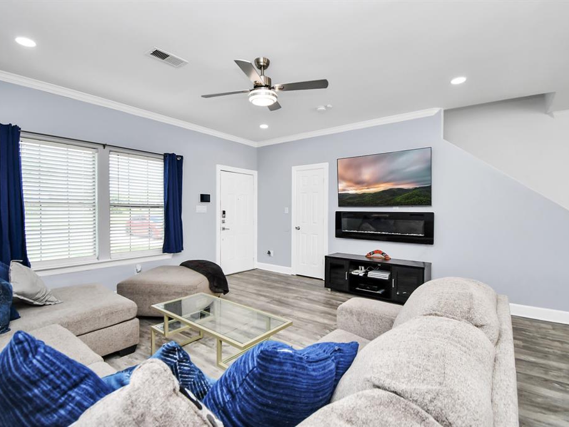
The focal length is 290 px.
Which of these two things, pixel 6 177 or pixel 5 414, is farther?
pixel 6 177

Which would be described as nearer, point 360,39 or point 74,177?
point 360,39

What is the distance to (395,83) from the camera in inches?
131

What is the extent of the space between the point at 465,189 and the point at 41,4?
475 cm

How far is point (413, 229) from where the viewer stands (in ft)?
14.1

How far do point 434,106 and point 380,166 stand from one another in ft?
3.53

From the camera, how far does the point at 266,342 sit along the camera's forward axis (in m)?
0.80

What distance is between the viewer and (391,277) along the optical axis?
4062 mm

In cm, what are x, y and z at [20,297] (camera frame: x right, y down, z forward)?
(-206, 66, 226)

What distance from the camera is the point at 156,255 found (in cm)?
449

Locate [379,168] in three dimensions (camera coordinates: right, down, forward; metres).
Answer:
(1.50, -0.70, 4.59)

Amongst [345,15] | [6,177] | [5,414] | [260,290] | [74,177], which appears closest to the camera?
[5,414]

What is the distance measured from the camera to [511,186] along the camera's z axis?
3659mm

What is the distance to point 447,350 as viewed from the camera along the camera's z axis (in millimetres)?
803

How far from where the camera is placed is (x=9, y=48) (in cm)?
263

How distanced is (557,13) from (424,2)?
1.02 meters

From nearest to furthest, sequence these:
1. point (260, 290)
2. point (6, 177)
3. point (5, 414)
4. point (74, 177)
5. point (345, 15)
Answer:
point (5, 414)
point (345, 15)
point (6, 177)
point (74, 177)
point (260, 290)

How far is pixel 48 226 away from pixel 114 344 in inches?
77.7

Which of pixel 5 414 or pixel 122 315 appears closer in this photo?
pixel 5 414

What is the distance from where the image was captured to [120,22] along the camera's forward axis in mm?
2269

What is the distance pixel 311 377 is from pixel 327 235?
445 centimetres

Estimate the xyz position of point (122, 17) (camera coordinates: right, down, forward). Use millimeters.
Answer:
(-1238, -1493, 2217)

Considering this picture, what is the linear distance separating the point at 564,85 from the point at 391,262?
285 centimetres
